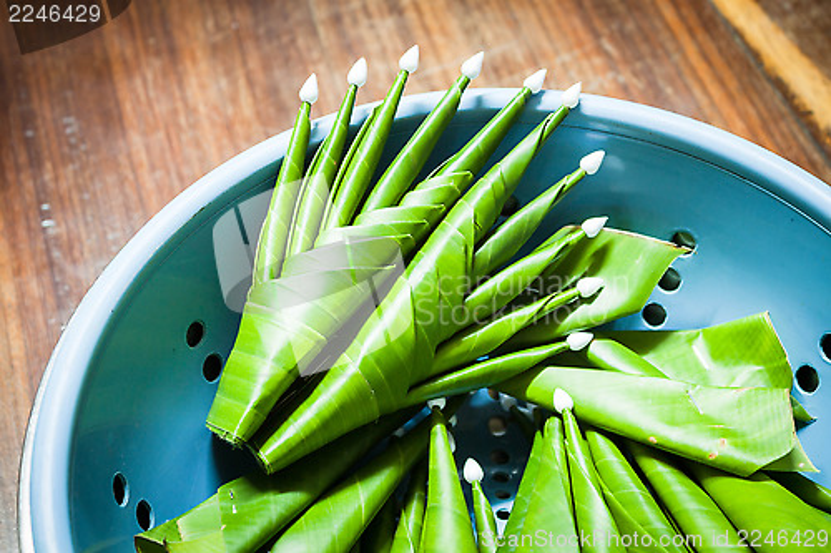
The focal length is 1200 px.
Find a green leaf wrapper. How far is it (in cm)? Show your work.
Pixel: (404, 319)
Edges: (278, 469), (550, 117)
Apparent size = √((550 - 278)² + (469 - 117)²) = 445 px
True size ≈ 15.0 cm
Depth = focal length × true size / apparent size = 1200 × 15.0 / 445 = 40.4 cm
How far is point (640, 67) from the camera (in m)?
0.530
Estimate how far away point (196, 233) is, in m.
0.415
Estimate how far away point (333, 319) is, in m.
0.402
